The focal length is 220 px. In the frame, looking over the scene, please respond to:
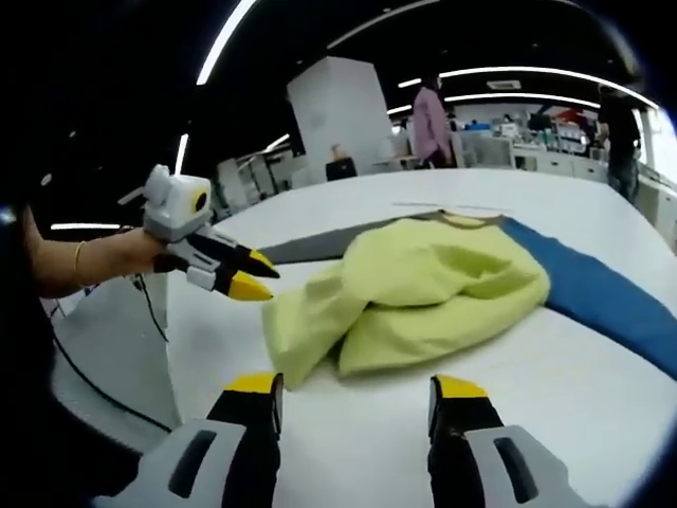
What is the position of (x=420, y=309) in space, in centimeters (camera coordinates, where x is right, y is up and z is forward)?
(5.8, -3.1, 18.2)

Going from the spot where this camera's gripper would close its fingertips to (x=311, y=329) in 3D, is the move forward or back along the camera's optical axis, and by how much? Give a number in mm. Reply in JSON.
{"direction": "forward", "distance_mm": 38}

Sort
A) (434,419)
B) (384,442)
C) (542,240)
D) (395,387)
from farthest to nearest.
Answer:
(542,240), (395,387), (384,442), (434,419)

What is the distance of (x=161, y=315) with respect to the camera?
0.351m

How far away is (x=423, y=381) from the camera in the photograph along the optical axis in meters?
0.133

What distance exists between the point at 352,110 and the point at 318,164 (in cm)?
93.3

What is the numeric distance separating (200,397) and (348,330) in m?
0.168

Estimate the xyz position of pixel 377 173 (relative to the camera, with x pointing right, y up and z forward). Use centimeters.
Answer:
(34.6, 134.5, 280.0)

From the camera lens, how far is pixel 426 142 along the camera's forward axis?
1.458 metres

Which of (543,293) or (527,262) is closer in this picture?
(543,293)

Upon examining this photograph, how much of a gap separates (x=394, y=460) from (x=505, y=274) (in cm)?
17.6

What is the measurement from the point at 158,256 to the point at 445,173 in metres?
0.980

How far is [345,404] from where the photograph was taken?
5.22 inches

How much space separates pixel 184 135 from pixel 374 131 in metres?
3.452

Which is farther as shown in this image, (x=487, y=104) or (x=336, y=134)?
(x=487, y=104)

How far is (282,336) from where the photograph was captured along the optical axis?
0.174 meters

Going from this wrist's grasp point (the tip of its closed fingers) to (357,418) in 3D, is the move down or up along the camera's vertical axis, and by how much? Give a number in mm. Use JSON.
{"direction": "down", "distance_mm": 37}

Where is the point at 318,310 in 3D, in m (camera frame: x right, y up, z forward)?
(-0.025, -0.029, 0.172)

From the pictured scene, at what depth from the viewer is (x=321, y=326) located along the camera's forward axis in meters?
0.165

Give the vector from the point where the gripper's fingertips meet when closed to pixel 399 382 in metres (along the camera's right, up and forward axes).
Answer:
(0.021, -0.019, 0.010)

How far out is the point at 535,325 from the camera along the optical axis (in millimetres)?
134

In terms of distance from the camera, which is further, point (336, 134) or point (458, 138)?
point (336, 134)

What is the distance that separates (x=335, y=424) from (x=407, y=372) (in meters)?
0.062

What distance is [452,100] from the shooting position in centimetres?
415.1

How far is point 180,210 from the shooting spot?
17.3cm

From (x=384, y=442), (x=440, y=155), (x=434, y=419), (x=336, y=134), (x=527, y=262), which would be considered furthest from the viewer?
(x=336, y=134)

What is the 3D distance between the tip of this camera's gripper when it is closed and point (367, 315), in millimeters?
45
